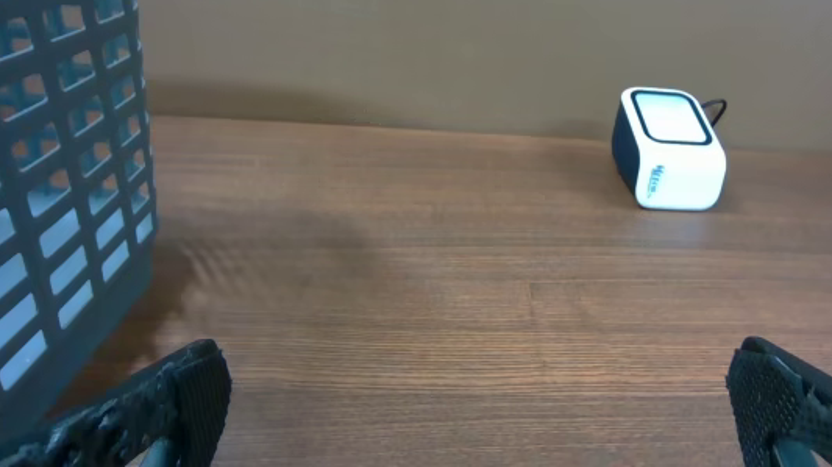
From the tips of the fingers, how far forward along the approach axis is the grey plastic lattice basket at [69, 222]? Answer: Projected onto the approach axis, the distance from the fingertips to the grey plastic lattice basket comes to 13.9 cm.
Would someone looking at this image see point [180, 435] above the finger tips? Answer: No.
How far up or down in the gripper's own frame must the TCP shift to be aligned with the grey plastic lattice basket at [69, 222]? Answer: In the tool frame, the vertical correction needed to align with the grey plastic lattice basket at [69, 222] is 5.0 cm down.
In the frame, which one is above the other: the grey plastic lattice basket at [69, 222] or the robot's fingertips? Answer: The grey plastic lattice basket at [69, 222] appears above the robot's fingertips in the frame.
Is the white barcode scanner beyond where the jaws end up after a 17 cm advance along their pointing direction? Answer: Yes.
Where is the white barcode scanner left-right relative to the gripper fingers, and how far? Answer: To be in line with the white barcode scanner, the fingertips should slide 18.0 cm to the right.
